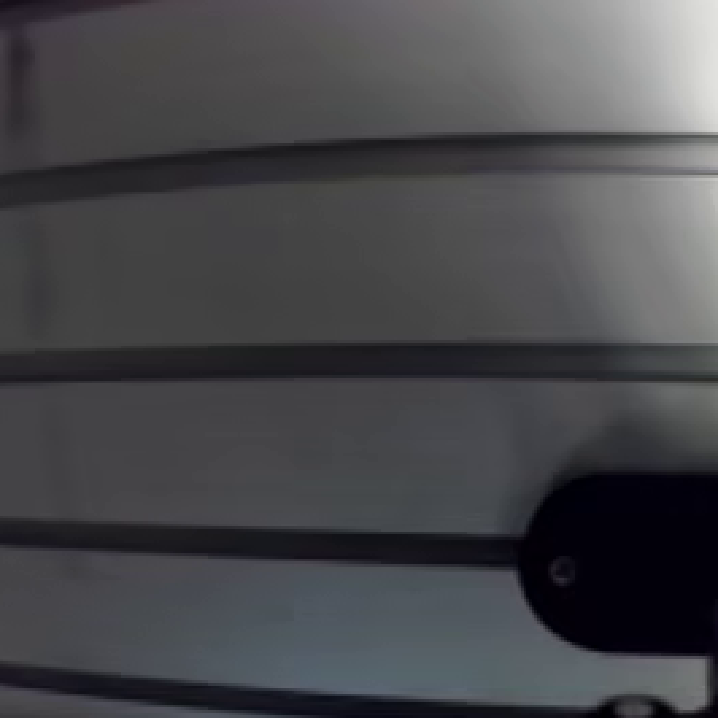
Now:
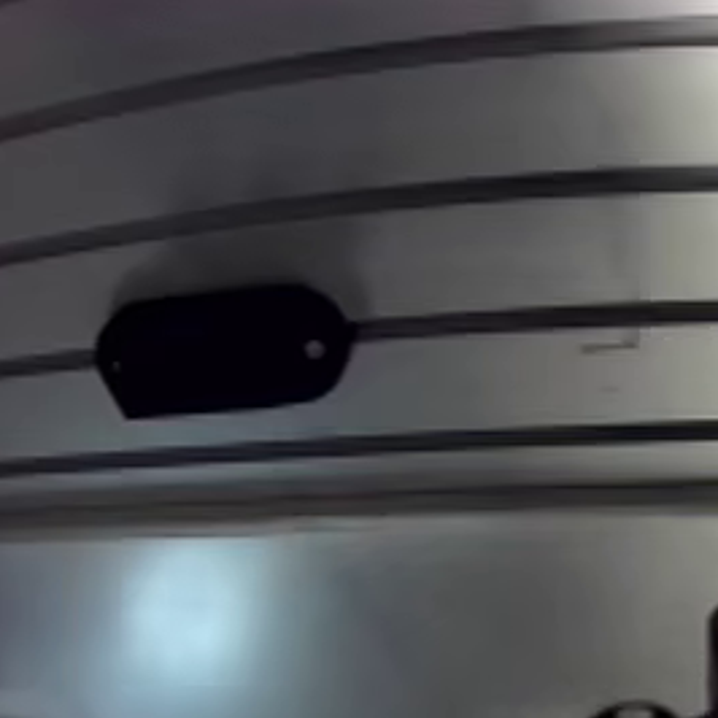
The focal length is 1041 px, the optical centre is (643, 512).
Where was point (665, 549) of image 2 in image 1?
out of view
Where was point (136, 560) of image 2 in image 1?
out of view
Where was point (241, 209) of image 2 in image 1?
out of view
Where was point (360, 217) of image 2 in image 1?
out of view
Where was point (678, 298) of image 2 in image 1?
out of view
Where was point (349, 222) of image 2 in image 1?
out of view
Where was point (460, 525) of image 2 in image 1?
out of view
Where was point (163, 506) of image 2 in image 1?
out of view
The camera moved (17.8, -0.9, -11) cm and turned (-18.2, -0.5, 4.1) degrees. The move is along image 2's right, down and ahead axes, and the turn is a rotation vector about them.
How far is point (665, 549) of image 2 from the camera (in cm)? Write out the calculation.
In image 1: out of view, so can't triangulate
Estimated depth ≈ 41.4 cm
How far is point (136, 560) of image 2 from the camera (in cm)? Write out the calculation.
In image 1: out of view, so can't triangulate
Estimated depth ≈ 41.9 cm
